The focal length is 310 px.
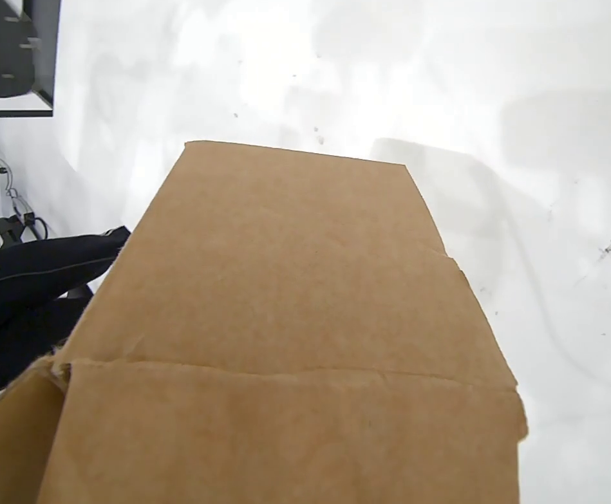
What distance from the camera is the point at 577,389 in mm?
183

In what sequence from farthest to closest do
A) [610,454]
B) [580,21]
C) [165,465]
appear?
1. [610,454]
2. [580,21]
3. [165,465]

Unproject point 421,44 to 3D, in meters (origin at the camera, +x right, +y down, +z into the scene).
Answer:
(0.065, -0.119, 0.165)

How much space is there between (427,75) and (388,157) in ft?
0.180

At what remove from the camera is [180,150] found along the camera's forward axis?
0.305 m

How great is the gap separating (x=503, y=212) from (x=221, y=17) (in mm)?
254

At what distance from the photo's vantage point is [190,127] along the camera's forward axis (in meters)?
0.287

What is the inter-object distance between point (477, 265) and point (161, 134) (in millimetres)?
315

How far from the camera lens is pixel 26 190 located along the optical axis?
2143 millimetres

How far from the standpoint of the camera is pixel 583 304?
6.59 inches

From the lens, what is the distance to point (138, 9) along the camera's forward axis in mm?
272

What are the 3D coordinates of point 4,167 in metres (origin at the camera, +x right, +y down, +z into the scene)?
(-2.347, -0.635, 2.249)

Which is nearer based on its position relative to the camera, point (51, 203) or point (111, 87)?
point (111, 87)

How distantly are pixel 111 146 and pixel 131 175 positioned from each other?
5.0 centimetres

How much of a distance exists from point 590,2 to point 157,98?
13.52 inches

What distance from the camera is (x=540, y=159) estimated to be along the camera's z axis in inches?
6.12

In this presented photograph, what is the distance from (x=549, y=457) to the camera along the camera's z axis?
20.6 cm

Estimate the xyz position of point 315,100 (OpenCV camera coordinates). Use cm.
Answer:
(0.2, -10.6, 21.2)

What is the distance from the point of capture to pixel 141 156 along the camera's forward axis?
1.125 ft

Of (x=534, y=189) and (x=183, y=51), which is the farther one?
(x=183, y=51)

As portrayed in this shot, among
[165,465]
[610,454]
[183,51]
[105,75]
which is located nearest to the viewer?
[165,465]

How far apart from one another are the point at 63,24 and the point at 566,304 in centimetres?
58.1
